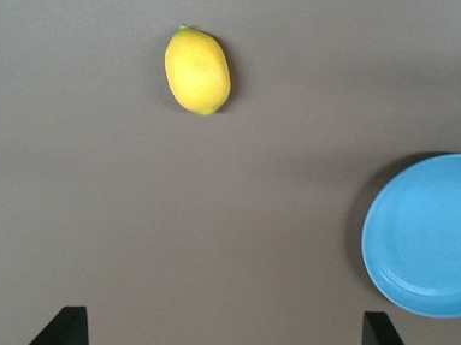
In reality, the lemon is 60 millimetres wide.
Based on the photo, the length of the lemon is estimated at 89 millimetres.
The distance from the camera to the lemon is 450 millimetres.
